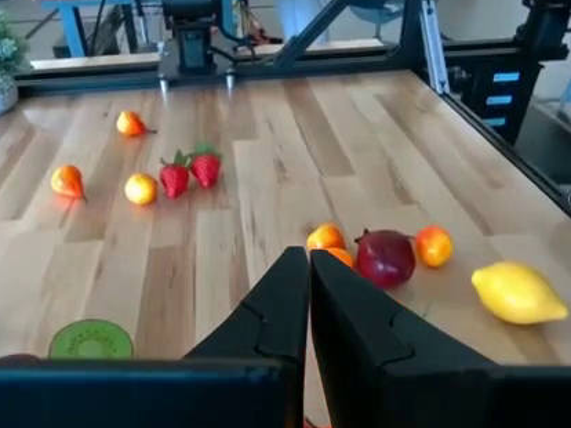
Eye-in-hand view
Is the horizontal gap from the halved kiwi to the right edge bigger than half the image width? yes
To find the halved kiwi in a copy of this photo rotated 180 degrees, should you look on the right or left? right
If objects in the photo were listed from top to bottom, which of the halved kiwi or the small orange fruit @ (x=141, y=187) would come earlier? the small orange fruit
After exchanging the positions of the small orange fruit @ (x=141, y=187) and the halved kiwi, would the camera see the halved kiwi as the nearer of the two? no
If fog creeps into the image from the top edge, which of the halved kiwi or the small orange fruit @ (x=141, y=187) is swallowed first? the small orange fruit
